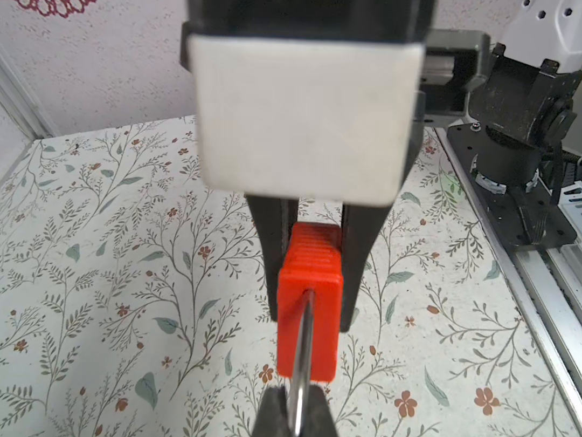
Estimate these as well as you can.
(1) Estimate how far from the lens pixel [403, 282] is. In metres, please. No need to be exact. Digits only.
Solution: 0.38
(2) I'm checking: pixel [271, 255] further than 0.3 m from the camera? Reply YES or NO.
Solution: NO.
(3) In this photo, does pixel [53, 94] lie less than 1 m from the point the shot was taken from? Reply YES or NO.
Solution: YES.
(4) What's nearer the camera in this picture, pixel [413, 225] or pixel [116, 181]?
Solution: pixel [413, 225]
